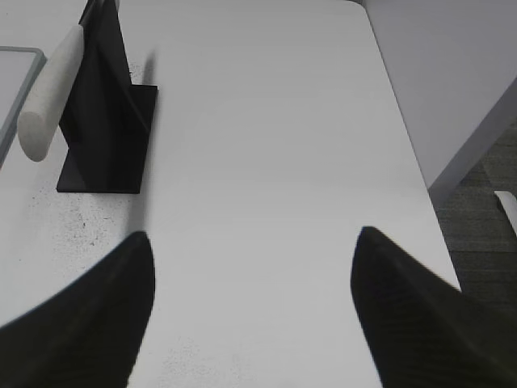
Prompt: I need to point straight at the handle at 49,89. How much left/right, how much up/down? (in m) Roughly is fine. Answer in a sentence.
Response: To face the handle at 49,89 head-on, the hand should translate 0.13 metres left and 0.02 metres up.

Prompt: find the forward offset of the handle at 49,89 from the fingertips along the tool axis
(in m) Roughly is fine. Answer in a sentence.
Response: The fingertips would come level with the handle at 49,89 after a forward move of 0.17 metres.

